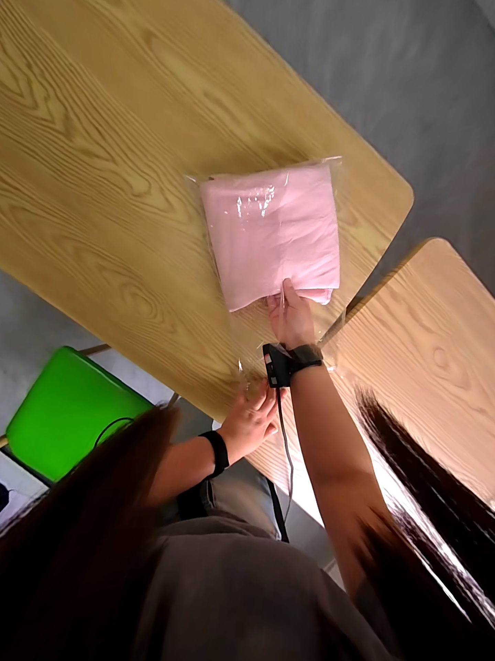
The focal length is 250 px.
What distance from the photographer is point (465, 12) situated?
1.175 m

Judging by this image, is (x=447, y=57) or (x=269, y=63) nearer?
(x=269, y=63)

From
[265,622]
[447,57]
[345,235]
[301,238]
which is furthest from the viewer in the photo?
[447,57]

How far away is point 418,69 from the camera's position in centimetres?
113.9

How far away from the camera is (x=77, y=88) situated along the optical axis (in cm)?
41.9

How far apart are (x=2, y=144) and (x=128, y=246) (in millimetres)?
251

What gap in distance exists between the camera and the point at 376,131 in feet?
4.039

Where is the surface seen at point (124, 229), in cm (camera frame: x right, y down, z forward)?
(-22.1, -18.1, 45.0)

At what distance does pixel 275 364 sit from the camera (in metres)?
0.387

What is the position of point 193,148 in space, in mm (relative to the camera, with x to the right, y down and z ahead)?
(-95, -322, 444)

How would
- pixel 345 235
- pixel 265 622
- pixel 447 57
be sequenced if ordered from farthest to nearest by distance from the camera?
pixel 447 57 > pixel 345 235 > pixel 265 622

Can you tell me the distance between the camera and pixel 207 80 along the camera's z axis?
0.433 meters

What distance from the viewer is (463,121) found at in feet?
3.786

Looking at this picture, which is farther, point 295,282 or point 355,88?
point 355,88

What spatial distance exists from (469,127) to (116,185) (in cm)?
160.2

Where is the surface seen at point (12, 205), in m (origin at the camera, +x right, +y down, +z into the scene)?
(-0.405, -0.215, 0.432)

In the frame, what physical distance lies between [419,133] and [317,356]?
1452 mm

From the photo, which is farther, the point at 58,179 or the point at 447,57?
the point at 447,57

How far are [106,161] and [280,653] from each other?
2.071 ft

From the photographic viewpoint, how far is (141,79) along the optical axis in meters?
0.422

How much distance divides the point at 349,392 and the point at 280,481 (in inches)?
9.20

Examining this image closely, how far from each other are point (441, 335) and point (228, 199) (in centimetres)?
49.8

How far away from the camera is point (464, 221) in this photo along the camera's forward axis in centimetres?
121.7
